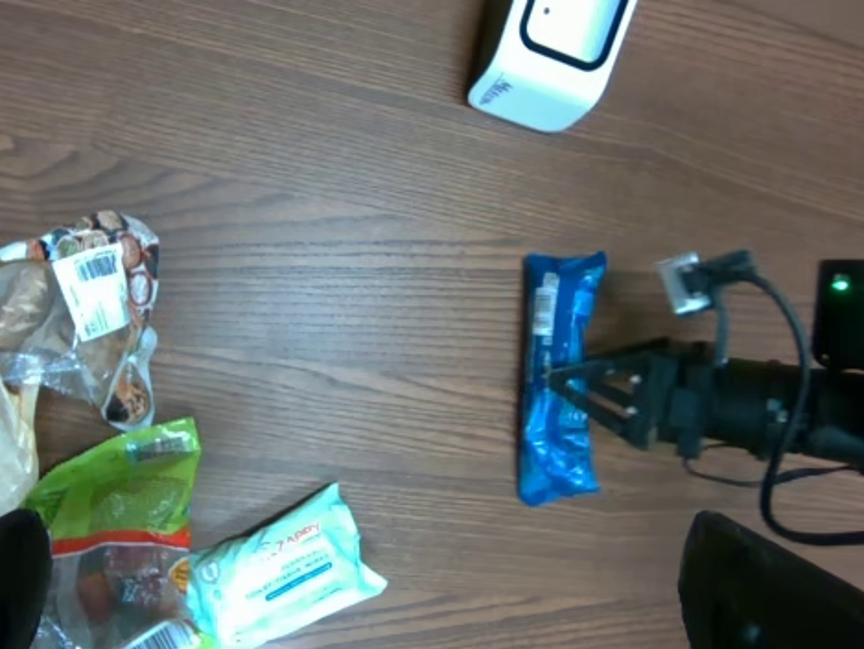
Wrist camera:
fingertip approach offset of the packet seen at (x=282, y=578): 0.217m.
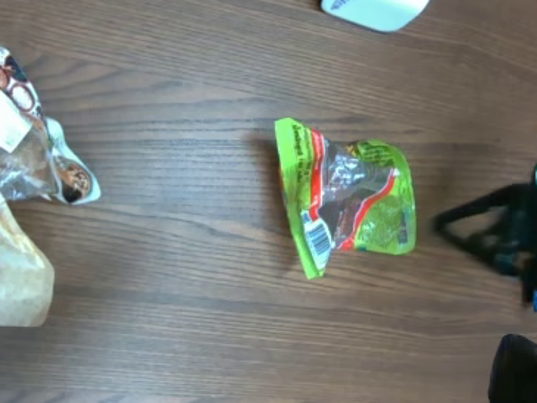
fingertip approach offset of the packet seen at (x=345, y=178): 0.306m.
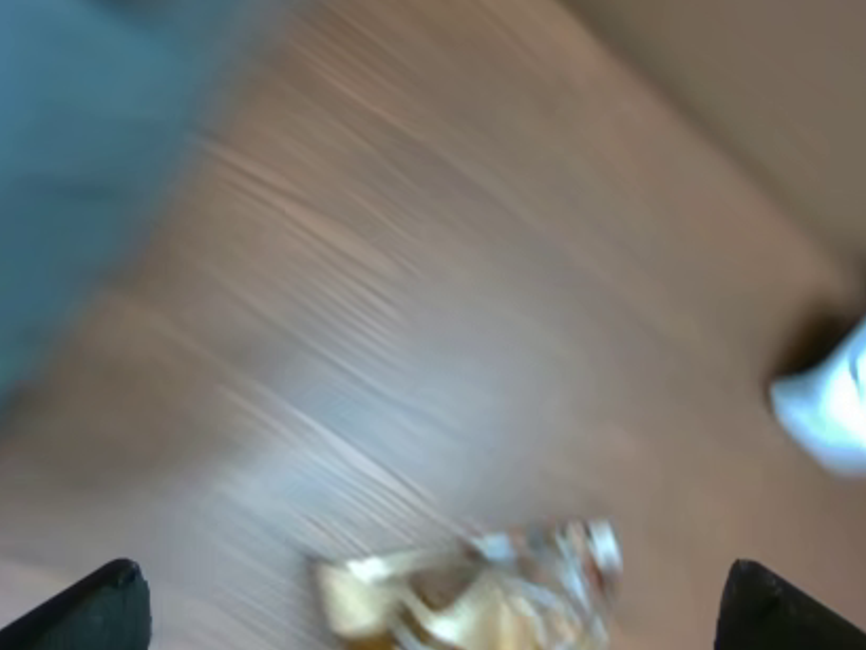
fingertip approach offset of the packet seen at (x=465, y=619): 0.284m.
